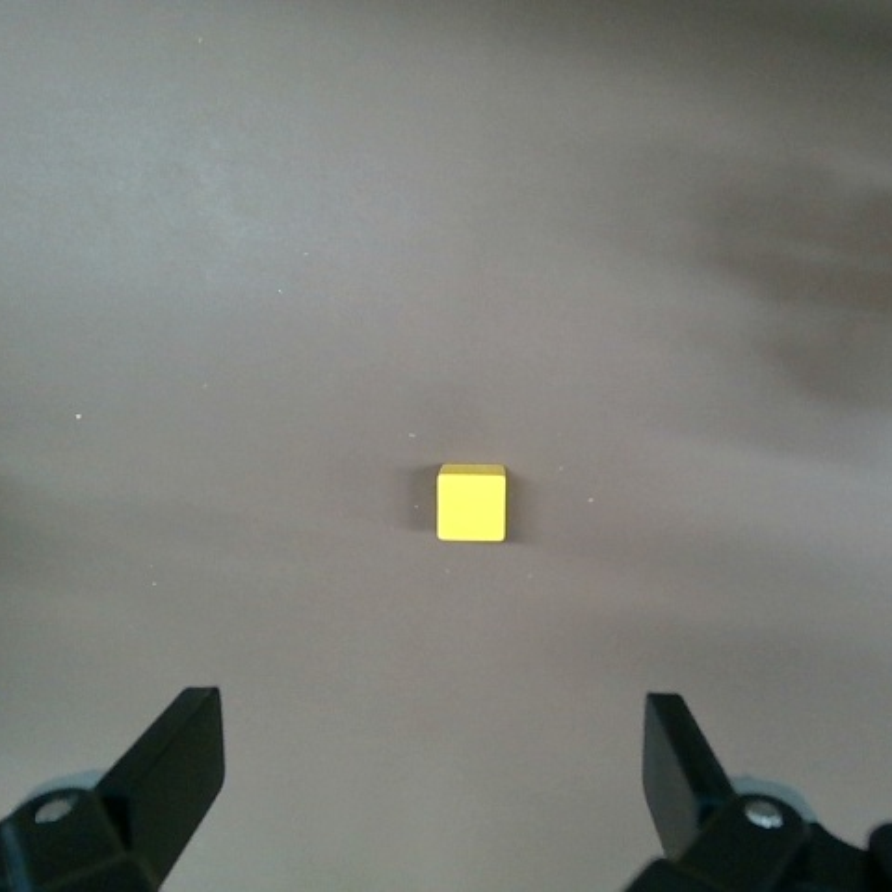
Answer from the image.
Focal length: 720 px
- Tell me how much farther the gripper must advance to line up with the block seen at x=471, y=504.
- Something like 36.2 centimetres.
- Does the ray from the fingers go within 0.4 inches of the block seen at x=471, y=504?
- nope
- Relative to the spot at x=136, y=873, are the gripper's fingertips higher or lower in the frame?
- The gripper's fingertips are higher in the frame.
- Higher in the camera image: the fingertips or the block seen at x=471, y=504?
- The block seen at x=471, y=504 is higher in the camera image.
